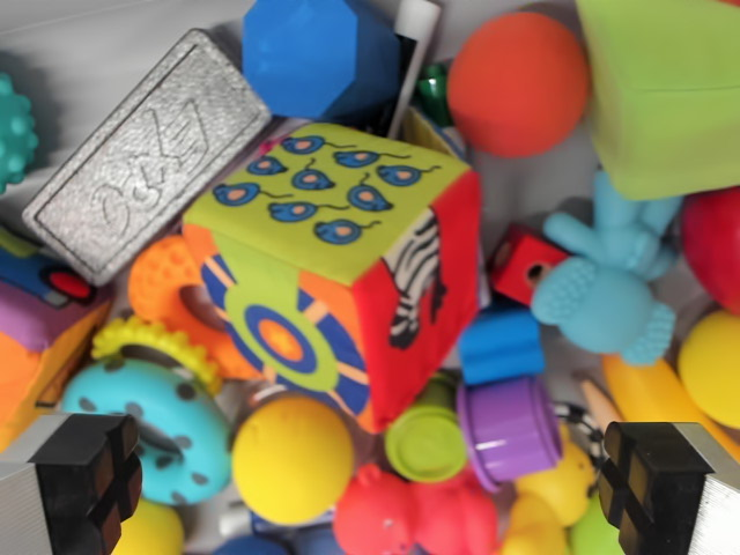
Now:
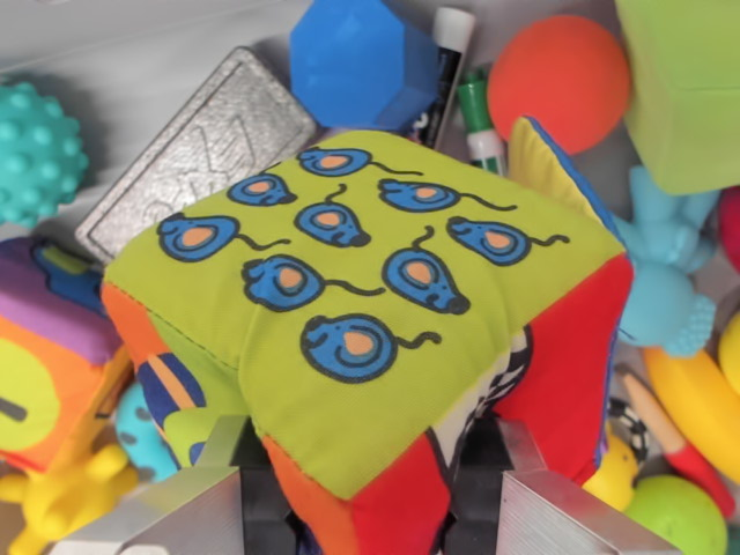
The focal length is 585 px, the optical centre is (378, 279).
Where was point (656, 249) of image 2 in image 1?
[615, 254]
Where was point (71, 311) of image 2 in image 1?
[10, 295]
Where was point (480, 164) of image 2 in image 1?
hidden
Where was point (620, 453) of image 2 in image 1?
[575, 461]
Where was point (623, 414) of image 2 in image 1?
[582, 421]
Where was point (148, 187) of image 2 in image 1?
[97, 170]
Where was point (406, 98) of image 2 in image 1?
[360, 91]
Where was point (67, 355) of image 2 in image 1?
[3, 340]
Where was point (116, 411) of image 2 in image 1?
[61, 400]
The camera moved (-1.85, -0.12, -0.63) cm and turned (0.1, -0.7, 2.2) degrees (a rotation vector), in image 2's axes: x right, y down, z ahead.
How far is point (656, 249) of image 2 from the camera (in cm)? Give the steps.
Match in image 1: (615, 254)
Lens distortion: small
Without the rotation = (615, 254) rotated by (-0.1, 0.7, -2.2) degrees = (622, 246)
Disparity in x = 622 - 656 = -34 px
Pixels from centre = 622 - 378 = 244 px
Depth = (focal length * move right - pixels from centre * move ahead) / disparity = (585 * (-1.85) - 244 * (-0.63)) / (-34) = (-1082.25 - (-153.72)) / (-34) = -928.53 / (-34) = 27.3 cm
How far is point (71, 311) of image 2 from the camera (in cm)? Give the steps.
Match in image 1: (10, 295)
Lens distortion: small
Without the rotation = (10, 295) rotated by (-0.1, 0.7, -2.2) degrees = (21, 310)
Disparity in x = 21 - 71 = -50 px
Pixels from centre = 21 - 378 = -357 px
Depth = (focal length * move right - pixels from centre * move ahead) / disparity = (585 * (-1.85) - (-357) * (-0.63)) / (-50) = (-1082.25 - 224.91) / (-50) = -1307.16 / (-50) = 26.1 cm
